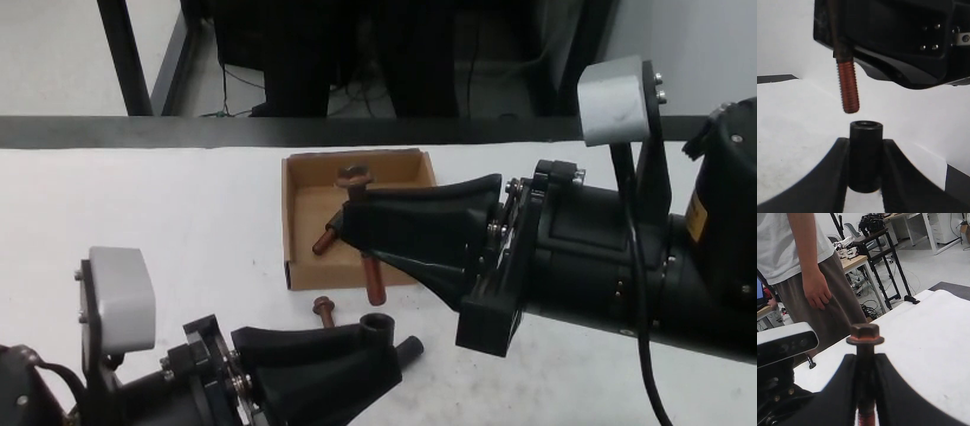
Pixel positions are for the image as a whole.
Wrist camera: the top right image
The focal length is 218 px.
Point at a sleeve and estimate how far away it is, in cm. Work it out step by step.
Location: (866, 132)
Endpoints: (865, 192), (866, 121)
Span in pixels = sqrt((866 - 865)**2 + (192 - 121)**2) = 71 px
Physical span ~ 3.5 cm
Depth = focal length * physical span / span in pixels = 218 * 3.5 / 71 = 10.7 cm
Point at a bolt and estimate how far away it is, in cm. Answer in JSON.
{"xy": [848, 84], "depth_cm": 11.0}
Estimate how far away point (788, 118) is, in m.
0.56
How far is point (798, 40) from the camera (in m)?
0.83
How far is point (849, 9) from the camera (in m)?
0.10
